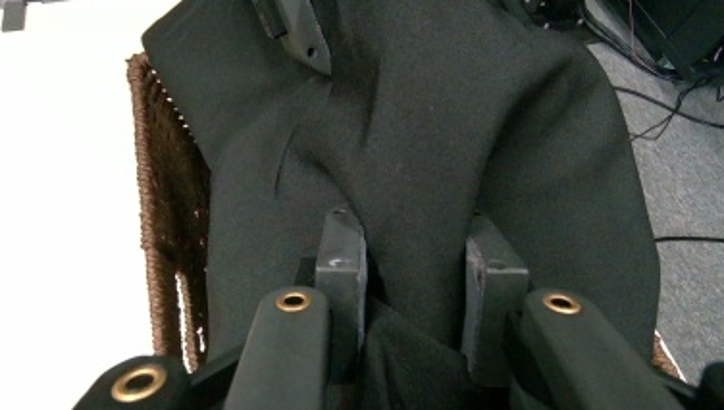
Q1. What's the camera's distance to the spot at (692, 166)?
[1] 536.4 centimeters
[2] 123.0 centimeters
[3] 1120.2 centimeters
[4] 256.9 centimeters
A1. [2] 123.0 centimeters

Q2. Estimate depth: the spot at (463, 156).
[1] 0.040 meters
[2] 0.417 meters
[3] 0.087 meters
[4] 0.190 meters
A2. [3] 0.087 meters

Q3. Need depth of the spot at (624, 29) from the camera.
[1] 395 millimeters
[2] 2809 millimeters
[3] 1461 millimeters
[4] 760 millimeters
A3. [3] 1461 millimeters

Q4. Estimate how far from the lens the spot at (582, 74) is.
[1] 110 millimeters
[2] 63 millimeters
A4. [1] 110 millimeters

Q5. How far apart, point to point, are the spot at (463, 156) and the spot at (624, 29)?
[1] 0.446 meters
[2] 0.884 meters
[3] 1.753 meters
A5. [3] 1.753 meters

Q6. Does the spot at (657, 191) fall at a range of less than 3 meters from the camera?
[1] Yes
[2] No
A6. [1] Yes

